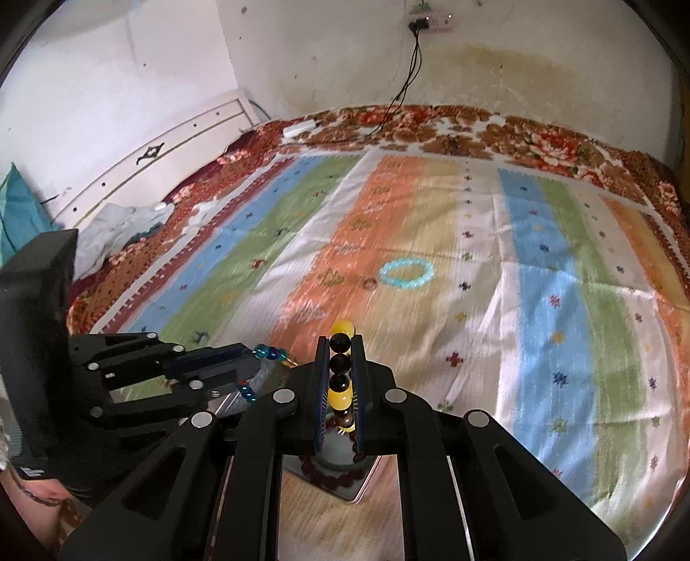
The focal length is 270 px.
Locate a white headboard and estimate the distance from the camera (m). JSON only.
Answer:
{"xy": [173, 151], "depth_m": 0.836}

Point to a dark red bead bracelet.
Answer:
[332, 473]

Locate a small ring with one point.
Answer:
(370, 284)

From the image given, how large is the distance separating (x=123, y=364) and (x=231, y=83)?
147.9cm

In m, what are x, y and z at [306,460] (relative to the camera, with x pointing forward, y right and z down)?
(0.214, -0.037, 0.172)

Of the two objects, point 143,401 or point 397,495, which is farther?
point 397,495

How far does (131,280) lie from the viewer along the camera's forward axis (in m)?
0.479

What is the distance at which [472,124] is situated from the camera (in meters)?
0.733

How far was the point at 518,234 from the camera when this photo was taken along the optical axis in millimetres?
387

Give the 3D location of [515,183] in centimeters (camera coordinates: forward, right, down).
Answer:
(51.6, 41.7, -24.3)

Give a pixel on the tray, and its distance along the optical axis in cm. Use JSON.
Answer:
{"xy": [358, 492], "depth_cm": 18.4}

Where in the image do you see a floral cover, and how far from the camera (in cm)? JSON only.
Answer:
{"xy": [475, 125], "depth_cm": 72.5}

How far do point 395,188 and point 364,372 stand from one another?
0.532m

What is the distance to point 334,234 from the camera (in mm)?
472

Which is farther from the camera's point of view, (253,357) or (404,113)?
(404,113)

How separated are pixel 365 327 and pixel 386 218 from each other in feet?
0.789

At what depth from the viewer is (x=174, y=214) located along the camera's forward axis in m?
0.685

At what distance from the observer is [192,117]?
877mm

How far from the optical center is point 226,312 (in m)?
0.373

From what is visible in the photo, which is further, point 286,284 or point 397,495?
point 286,284

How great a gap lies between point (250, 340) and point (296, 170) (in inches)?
22.57

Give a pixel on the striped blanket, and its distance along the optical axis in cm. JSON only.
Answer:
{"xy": [539, 302], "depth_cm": 29.0}

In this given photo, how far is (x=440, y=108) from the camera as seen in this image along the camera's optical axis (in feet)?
2.637
